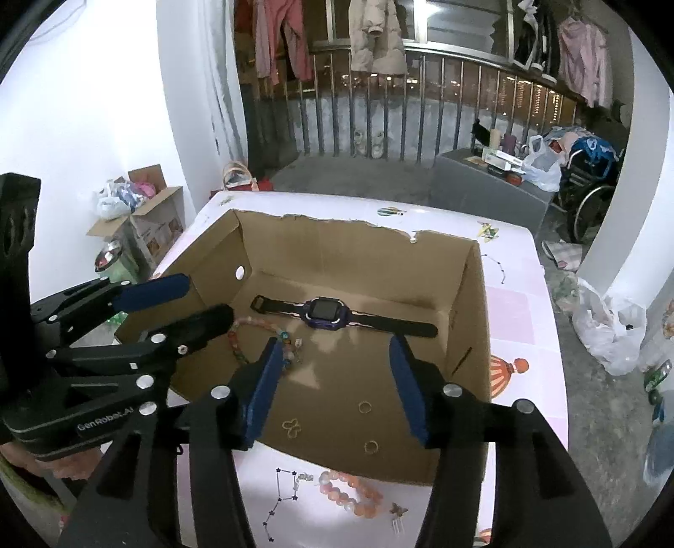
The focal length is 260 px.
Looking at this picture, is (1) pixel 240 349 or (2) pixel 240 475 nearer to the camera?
(2) pixel 240 475

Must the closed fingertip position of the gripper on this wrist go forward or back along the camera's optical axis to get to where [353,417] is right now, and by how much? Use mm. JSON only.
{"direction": "forward", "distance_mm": 98}

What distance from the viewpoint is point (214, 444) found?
5.4cm

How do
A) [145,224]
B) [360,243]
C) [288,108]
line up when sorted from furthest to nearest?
[288,108] > [145,224] > [360,243]

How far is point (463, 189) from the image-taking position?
97.8 cm

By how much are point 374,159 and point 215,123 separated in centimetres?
138.7

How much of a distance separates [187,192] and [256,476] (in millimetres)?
1291

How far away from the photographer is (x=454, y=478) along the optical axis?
43mm

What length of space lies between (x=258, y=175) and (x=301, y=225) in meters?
1.551

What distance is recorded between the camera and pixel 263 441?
0.207 m

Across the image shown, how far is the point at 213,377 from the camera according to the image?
0.861 ft

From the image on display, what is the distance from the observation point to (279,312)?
12.48 inches

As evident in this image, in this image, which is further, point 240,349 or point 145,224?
point 145,224

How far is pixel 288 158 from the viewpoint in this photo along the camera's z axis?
2.044 metres

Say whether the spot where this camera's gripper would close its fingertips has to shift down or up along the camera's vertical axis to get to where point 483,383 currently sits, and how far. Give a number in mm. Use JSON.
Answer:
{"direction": "down", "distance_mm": 29}

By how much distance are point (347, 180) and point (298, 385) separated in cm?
168.3

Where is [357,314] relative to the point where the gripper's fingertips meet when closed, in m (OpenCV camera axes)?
(0.026, 0.004, 0.177)

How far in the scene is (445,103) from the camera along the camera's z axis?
61.23 inches

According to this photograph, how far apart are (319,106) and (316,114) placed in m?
0.076

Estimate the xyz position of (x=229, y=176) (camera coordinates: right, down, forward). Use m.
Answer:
(-0.548, -0.541, 1.198)

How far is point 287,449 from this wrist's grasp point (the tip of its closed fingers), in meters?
0.149

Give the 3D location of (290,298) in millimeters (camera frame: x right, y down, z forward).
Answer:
(-59, 24, 340)

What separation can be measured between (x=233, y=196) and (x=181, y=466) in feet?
1.941

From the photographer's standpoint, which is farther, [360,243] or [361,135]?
[361,135]

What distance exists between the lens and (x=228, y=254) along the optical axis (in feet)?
1.036

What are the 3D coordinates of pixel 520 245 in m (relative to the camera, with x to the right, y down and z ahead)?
(0.346, -0.064, 0.390)

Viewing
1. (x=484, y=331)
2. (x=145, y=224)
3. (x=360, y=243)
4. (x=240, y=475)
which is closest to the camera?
(x=484, y=331)
